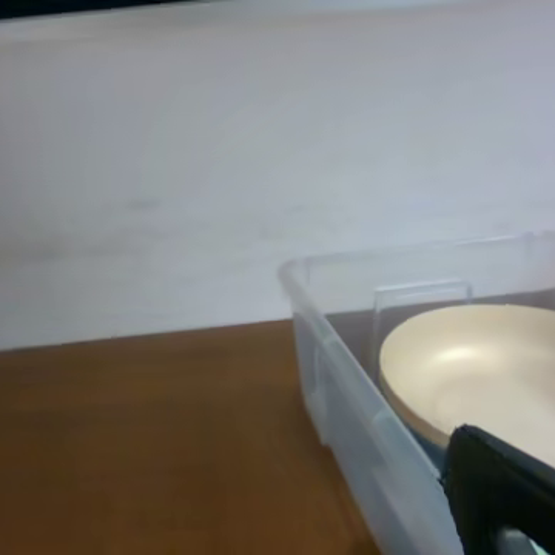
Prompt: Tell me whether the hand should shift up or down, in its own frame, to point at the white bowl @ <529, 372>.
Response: Move down.

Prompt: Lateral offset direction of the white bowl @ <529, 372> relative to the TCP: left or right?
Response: Right, that's it.

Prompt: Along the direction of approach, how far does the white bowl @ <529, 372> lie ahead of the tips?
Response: 27.6 cm.

